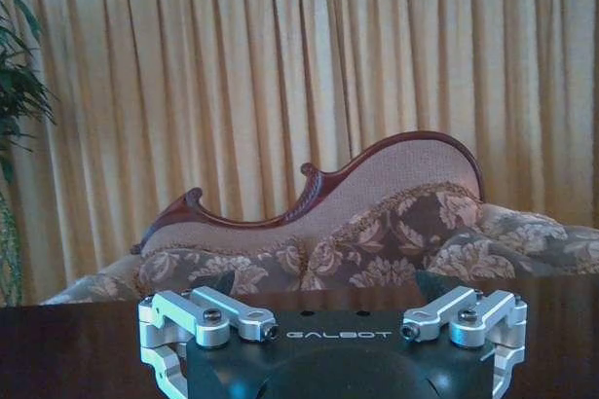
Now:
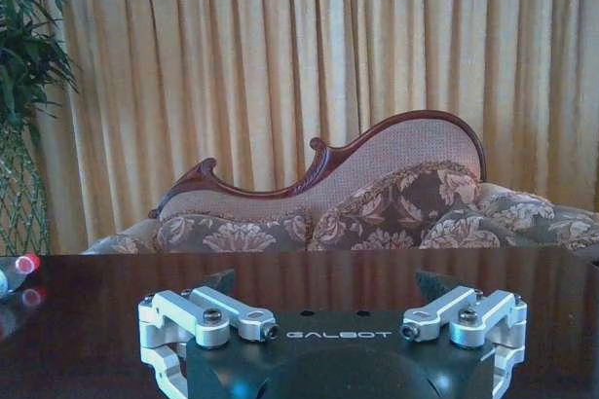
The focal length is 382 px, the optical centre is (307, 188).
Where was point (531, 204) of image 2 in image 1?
[538, 225]
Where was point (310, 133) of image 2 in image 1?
[300, 159]
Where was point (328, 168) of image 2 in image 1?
[321, 195]
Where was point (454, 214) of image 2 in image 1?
[459, 239]
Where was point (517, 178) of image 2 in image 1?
[514, 199]
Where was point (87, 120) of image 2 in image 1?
[66, 152]
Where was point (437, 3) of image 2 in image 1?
[423, 25]
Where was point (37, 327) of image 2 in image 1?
out of view
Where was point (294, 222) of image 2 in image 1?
[287, 253]
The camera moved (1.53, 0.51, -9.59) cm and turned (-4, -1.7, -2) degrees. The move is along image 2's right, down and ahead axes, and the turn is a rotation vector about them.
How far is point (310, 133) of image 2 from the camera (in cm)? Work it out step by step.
In image 1: (300, 159)
Lens distortion: small
With the camera's turn undone = (300, 159) rotated by (4, 1.7, 2) degrees = (313, 132)
Shift in x = 313 − 310 = 3 px, too small to triangulate
Estimated depth ≈ 239.7 cm
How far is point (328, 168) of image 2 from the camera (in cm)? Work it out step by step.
In image 1: (321, 195)
Lens distortion: small
With the camera's turn undone = (321, 195) rotated by (4, 1.7, 2) degrees = (333, 169)
Shift in x = 333 − 328 = 5 px, too small to triangulate
Estimated depth ≈ 192.8 cm
